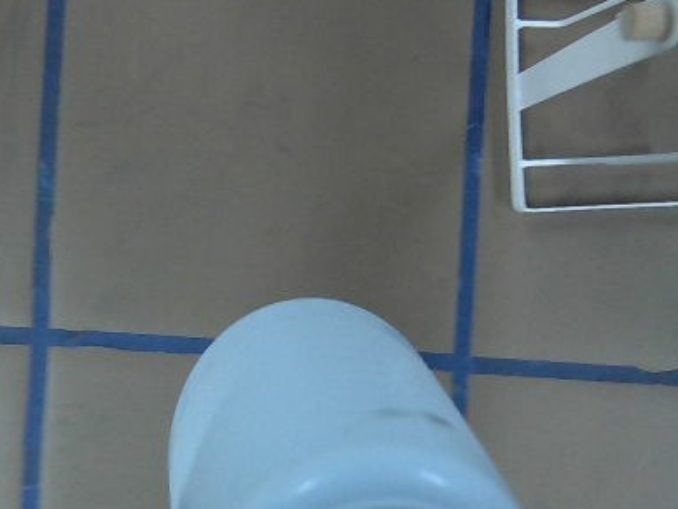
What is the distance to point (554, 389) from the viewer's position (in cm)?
47.6

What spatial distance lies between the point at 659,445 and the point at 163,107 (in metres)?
0.34

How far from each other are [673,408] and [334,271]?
0.21 m

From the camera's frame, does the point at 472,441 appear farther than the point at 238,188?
No

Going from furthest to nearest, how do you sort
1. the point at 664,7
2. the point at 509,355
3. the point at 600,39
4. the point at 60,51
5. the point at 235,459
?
the point at 509,355, the point at 60,51, the point at 600,39, the point at 664,7, the point at 235,459

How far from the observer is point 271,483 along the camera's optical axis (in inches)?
4.70

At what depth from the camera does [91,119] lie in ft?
1.46

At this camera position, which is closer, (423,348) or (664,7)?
(664,7)

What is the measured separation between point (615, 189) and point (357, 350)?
1.168ft

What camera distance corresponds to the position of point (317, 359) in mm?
155

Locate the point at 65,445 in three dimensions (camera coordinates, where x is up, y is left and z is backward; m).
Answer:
(-0.107, 0.153, -0.447)

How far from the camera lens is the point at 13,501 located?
1.458 ft

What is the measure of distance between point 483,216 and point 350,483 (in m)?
0.36

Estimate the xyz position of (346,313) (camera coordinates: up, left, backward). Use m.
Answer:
(-0.013, -0.002, -0.180)

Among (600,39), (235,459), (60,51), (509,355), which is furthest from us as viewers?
(509,355)

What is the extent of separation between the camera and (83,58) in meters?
0.44

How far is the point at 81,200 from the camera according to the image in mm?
445

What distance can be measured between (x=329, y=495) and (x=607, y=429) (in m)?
0.40

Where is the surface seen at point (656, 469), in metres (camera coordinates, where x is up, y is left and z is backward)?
(-0.125, -0.184, -0.483)

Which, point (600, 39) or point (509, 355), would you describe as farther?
point (509, 355)

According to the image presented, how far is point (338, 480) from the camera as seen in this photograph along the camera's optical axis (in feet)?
0.38

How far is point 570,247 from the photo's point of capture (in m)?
0.47

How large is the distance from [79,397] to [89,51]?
193 mm
